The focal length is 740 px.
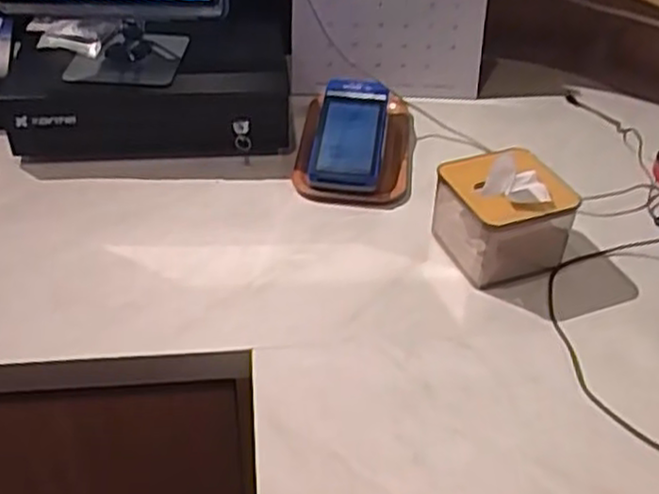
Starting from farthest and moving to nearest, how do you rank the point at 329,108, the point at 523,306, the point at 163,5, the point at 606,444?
the point at 329,108, the point at 163,5, the point at 523,306, the point at 606,444

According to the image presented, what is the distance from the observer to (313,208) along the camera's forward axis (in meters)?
0.866

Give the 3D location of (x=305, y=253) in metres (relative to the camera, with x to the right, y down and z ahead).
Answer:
(-0.025, 0.007, 0.798)

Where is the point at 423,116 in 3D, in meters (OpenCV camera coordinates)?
(0.127, -0.175, 1.002)

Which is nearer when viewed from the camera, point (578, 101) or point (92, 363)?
point (92, 363)

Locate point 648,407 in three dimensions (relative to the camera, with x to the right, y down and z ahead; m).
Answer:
(0.273, 0.138, 0.643)

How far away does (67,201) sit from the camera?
853 mm

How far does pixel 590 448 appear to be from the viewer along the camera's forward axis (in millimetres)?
615

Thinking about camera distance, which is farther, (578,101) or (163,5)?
(578,101)

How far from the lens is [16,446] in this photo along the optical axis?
71.8cm

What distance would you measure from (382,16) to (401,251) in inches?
15.13

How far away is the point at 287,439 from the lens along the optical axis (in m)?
0.615

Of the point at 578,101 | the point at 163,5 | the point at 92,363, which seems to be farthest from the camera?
the point at 578,101

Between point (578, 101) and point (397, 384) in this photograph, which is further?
point (578, 101)

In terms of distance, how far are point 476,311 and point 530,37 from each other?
0.548 metres

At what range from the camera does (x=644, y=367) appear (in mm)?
681

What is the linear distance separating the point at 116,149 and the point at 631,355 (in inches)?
24.34

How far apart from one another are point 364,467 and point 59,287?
0.361 m

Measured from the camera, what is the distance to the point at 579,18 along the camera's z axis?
1.082m

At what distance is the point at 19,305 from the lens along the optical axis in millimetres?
725

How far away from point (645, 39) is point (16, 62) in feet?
2.995

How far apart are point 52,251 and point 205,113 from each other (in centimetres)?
24.1

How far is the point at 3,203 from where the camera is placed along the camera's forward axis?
84.4cm
